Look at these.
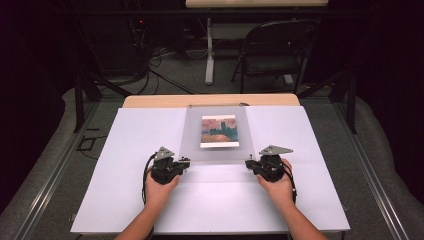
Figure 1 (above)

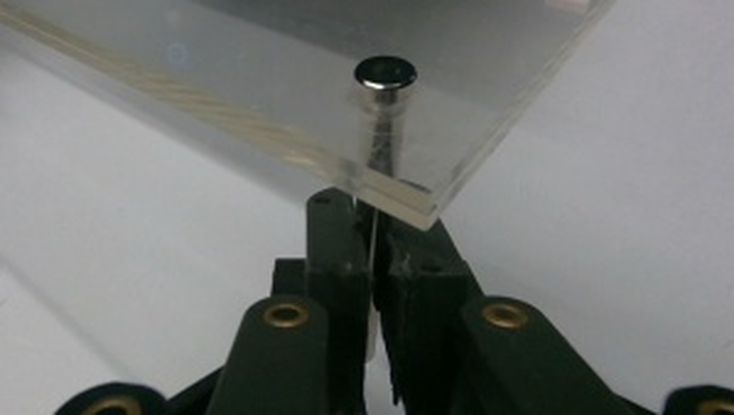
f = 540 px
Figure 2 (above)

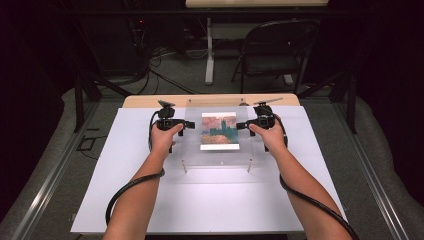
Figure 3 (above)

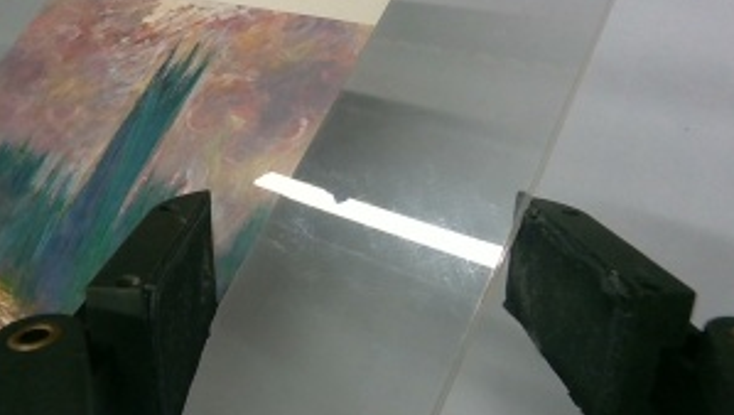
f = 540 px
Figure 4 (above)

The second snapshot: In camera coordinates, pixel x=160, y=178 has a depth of 16.8 cm.
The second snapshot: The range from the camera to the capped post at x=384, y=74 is 8.5 cm.
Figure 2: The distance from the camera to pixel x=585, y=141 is 16.1 cm.
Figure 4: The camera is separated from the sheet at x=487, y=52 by 17.2 cm.
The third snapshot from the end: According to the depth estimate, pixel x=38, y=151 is 18.1 cm from the camera.
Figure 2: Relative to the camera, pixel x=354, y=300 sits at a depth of 7.6 cm.
